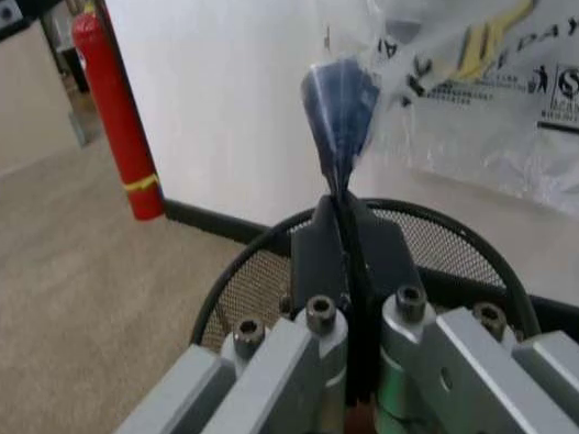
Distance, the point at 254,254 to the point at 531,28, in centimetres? Estimated: 34.2 cm.
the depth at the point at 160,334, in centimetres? The depth is 69.4 cm.
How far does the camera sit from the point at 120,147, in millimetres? Depth: 974 mm.
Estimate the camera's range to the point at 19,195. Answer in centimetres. I'd estimate 142.0 cm.
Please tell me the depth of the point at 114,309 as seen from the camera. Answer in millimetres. Roughly 779 mm from the viewpoint.
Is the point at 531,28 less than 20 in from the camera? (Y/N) Y
